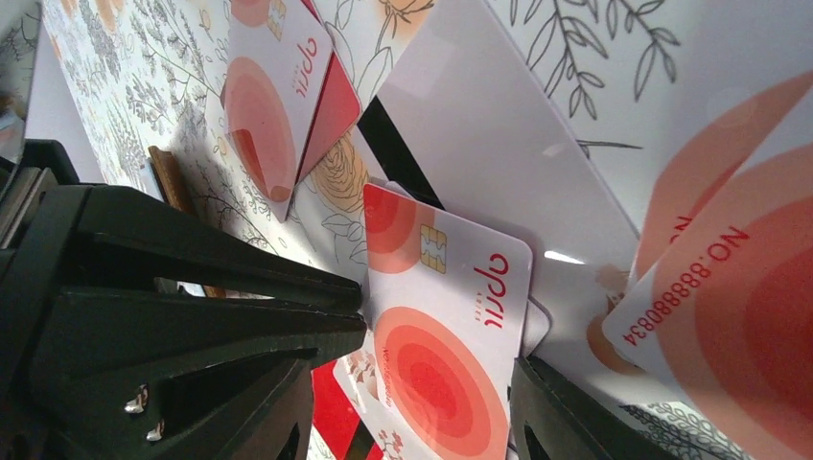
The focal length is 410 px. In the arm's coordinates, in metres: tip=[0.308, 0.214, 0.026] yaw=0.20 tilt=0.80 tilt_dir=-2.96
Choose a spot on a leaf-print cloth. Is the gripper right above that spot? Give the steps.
Leaf-print cloth: at (142, 48)
Where the gripper would land: (464, 345)
Offset right in the picture ≈ -0.240 m
Offset up in the picture ≈ 0.074 m
Picture right, in the arm's axes = (cos(yaw), sin(yaw)) = (cos(0.20), sin(0.20)) = (0.980, 0.199)
Picture up, in the arm's axes = (-sin(yaw), cos(yaw)) = (-0.199, 0.980)
Move = offset right × picture right + offset up × picture up = -0.240 × (0.980, 0.199) + 0.074 × (-0.199, 0.980) = (-0.250, 0.025) m
New position = tip + move = (0.308, 0.214) + (-0.250, 0.025) = (0.058, 0.239) m
Distance to move = √((-0.250)² + 0.025²) = 0.251 m
Lined up (within 0.02 m)? 0.251 ≥ 0.02, so no
